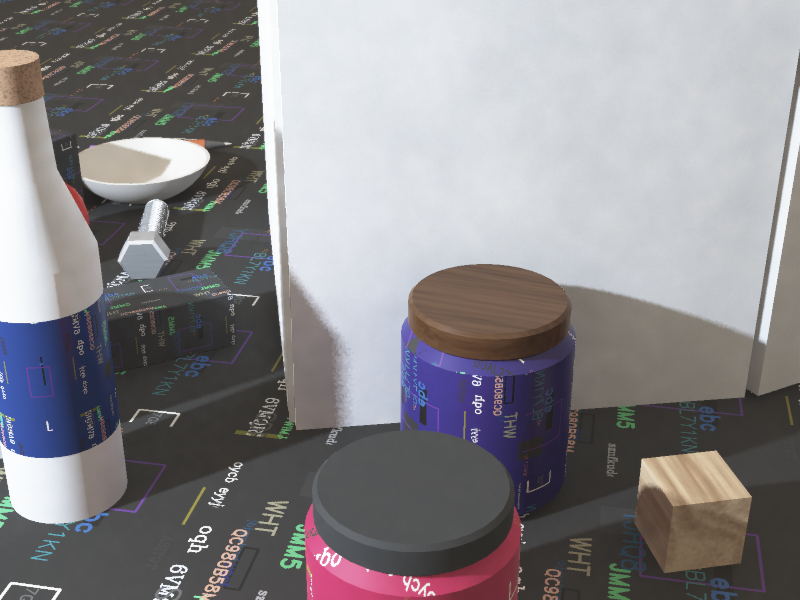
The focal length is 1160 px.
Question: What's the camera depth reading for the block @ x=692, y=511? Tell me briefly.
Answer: Around 543 millimetres.

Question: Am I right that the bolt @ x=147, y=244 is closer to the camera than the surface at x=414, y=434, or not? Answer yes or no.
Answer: no

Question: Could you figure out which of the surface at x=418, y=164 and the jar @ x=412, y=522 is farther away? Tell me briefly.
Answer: The surface at x=418, y=164 is further.

